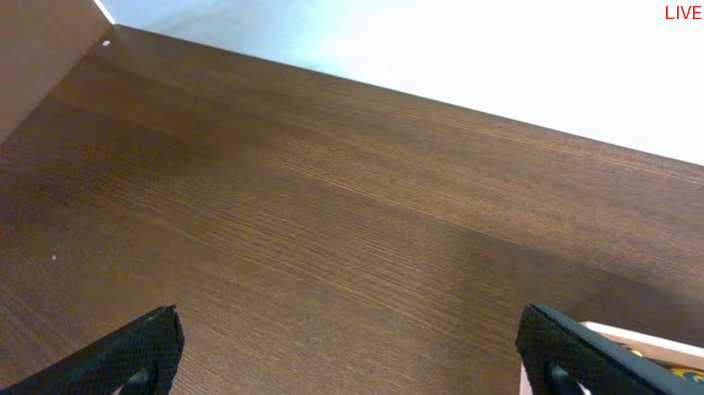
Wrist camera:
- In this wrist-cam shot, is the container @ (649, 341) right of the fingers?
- Yes
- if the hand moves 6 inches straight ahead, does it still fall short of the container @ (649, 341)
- No
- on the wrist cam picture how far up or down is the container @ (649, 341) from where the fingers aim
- Move 3.9 inches down.
